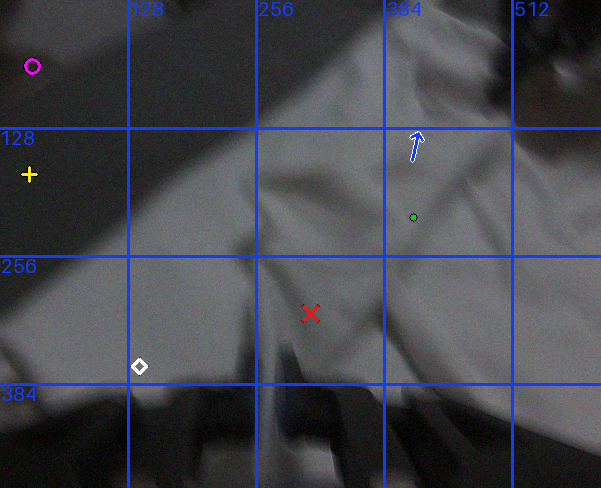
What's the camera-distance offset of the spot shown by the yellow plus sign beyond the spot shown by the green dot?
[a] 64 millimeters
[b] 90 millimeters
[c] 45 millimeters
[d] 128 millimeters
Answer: [d]
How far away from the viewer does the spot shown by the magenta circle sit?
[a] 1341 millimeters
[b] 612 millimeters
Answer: [a]
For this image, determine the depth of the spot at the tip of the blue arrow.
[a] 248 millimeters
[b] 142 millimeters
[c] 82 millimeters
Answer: [a]
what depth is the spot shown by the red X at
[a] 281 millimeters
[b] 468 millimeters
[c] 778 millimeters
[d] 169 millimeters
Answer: [d]
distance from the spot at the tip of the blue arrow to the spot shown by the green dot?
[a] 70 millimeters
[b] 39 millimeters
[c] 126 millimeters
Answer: [a]
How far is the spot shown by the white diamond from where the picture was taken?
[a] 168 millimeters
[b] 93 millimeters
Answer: [a]
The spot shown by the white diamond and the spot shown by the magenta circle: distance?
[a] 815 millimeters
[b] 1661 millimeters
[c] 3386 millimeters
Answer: [b]
